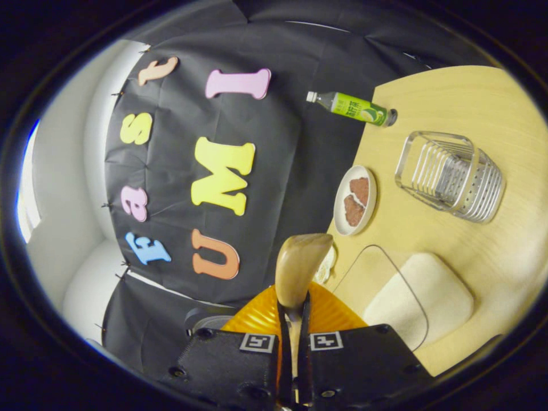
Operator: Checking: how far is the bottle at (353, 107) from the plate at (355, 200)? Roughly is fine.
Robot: 29 cm.
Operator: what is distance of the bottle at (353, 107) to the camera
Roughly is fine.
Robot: 35 cm.
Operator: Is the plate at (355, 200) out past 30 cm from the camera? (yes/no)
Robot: Yes.
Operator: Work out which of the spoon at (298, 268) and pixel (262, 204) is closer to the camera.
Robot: The spoon at (298, 268).
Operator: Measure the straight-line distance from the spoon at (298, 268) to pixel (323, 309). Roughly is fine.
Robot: 3 cm.
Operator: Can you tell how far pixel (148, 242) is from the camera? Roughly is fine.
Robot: 93 cm.
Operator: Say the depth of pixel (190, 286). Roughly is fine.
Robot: 96 cm.
